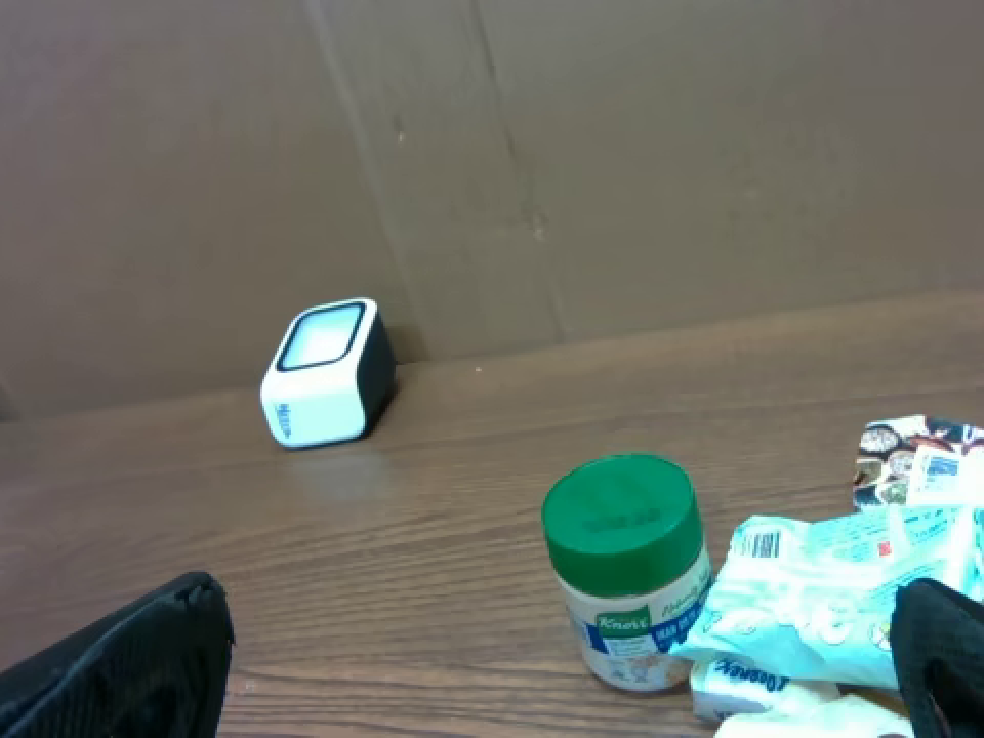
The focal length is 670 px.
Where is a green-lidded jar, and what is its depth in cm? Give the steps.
Pixel: (620, 515)
Edge pixels: (606, 457), (658, 689)
Size in pixels = sqrt((658 - 606)^2 + (689 - 457)^2) = 238 px
Real size: about 10.0 cm
Distance = focal length * real size / size in pixels = 670 * 10.0 / 238 = 28.2 cm
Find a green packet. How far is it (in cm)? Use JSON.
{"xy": [812, 575], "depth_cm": 25.6}
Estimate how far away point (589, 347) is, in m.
0.63
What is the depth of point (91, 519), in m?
0.55
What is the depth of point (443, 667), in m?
0.33
